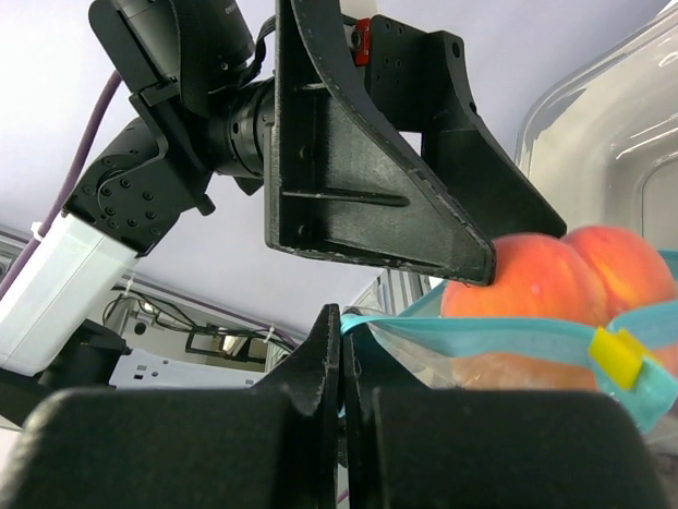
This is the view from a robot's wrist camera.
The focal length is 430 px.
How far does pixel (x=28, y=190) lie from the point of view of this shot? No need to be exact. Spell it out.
six hundred thirty-eight millimetres
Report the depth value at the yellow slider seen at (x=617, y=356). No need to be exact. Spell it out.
one hundred eleven millimetres
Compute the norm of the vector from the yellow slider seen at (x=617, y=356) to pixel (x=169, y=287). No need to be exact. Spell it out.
seven hundred sixty-four millimetres
